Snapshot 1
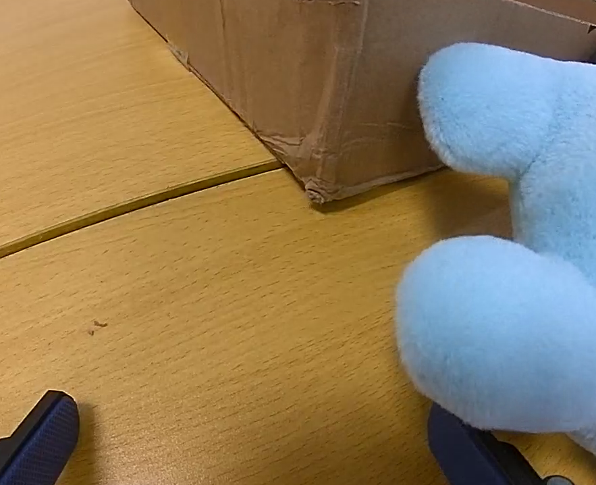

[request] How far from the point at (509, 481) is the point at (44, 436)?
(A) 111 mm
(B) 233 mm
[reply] A
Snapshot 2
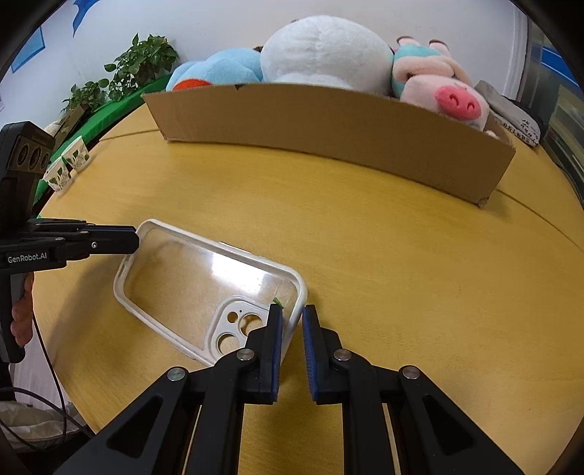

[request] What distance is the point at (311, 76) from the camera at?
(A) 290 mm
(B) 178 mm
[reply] B
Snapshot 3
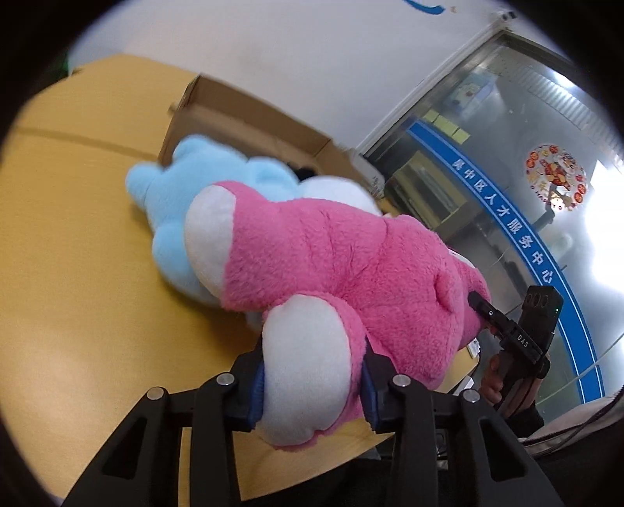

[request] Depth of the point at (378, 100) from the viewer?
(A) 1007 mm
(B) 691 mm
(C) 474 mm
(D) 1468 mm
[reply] A
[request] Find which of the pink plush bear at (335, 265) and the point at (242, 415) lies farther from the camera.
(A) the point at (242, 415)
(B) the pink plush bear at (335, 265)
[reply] B
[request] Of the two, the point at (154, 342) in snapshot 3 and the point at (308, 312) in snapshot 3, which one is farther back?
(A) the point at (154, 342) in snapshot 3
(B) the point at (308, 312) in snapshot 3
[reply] A
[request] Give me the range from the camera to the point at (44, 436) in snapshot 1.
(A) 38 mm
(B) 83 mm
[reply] B
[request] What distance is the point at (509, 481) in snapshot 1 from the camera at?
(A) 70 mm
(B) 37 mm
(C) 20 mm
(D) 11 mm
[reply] A
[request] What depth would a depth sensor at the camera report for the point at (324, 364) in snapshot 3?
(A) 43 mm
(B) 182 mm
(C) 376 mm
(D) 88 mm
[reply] D
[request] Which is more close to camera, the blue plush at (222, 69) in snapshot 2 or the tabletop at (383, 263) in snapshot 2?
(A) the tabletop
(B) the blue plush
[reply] A
